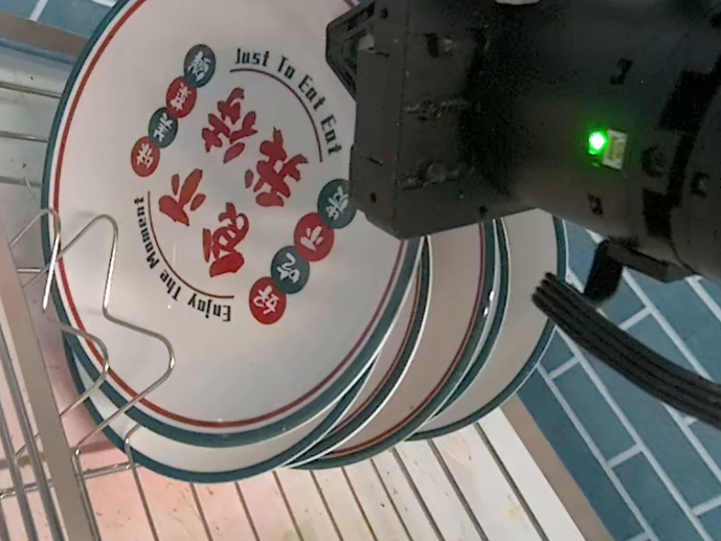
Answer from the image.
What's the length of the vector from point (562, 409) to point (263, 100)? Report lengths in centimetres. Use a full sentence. The direct distance between point (562, 409) and point (263, 100) works out to 59.0 centimetres.
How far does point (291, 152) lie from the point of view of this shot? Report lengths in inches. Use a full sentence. The depth of point (291, 152) is 11.6 inches.
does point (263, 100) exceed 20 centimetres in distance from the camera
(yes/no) Yes.
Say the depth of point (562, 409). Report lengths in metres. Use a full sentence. From the viewpoint of this photo, point (562, 409) is 0.795 metres away.
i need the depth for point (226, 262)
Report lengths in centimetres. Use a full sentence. In this image, the depth of point (226, 262) is roughly 31.1 centimetres.
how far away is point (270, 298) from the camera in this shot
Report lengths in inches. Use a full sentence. Measured from the camera, point (270, 298) is 11.9 inches away.
